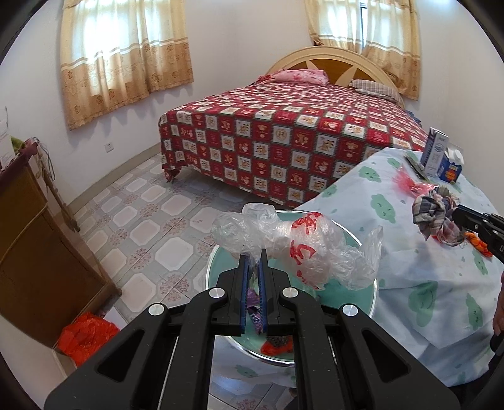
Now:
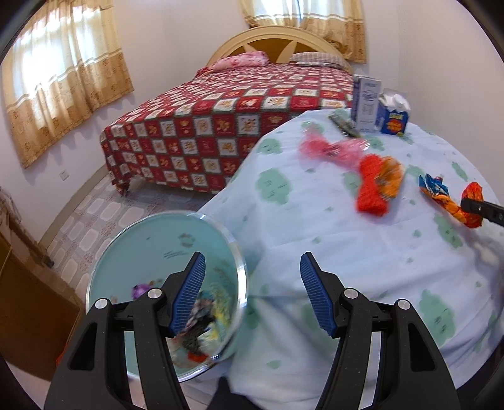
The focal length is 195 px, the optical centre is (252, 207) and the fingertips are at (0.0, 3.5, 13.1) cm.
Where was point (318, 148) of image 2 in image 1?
[407, 185]
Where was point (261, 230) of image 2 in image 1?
[383, 239]
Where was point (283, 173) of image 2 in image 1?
[387, 199]
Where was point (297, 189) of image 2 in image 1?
[399, 214]
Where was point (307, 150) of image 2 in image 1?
[399, 185]
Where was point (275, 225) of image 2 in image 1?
[391, 237]
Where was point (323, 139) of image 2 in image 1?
[410, 178]
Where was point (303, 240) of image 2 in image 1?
[409, 250]
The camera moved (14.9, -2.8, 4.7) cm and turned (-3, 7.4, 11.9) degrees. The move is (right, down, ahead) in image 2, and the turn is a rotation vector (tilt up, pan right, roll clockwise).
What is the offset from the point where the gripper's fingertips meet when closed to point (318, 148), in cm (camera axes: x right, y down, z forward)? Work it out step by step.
Same point in image 1: (407, 185)
Lens distortion: too large to triangulate
Depth ≈ 28.6 cm
Right of the camera ≈ 10.5 cm
Down from the camera ≈ -9.3 cm
Offset = (right, down, depth) − fingertips = (10.5, -9.3, 28.6) − (0.0, 3.5, 13.1) = (10.5, -12.8, 15.5) cm
Between the fingers? no
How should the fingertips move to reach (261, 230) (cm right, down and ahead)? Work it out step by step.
Same point in image 1: (383, 239)
Lens distortion: too large to triangulate
Depth ≈ 20.8 cm
Right of the camera = (x − centre x) × depth ÷ focal length = (261 − 252) × 20.8 ÷ 195 = 1.0 cm
Down from the camera = (y − centre y) × depth ÷ focal length = (230 − 207) × 20.8 ÷ 195 = 2.5 cm
Offset = (right, down, depth) − fingertips = (1.0, 2.5, 20.8) − (0.0, 3.5, 13.1) = (1.0, -1.0, 7.7) cm
Between the fingers? no
